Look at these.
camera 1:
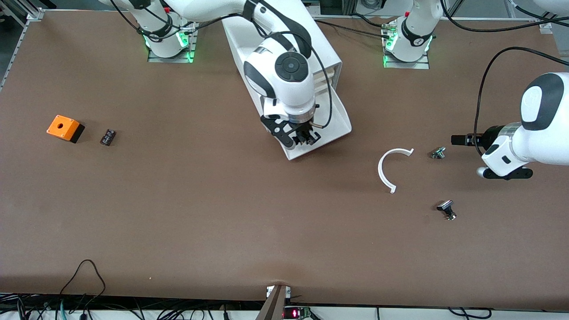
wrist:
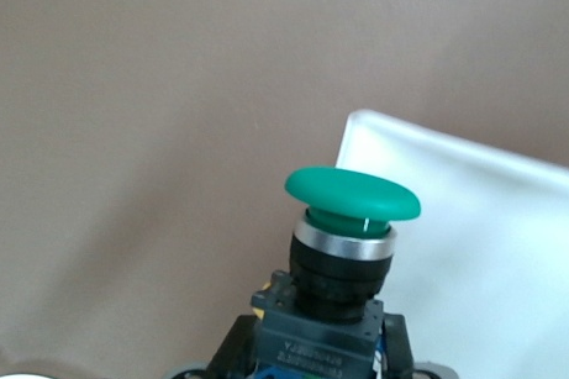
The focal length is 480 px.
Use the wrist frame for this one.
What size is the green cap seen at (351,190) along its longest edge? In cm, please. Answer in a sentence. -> In real life, the green cap seen at (351,190) is about 3.8 cm long.
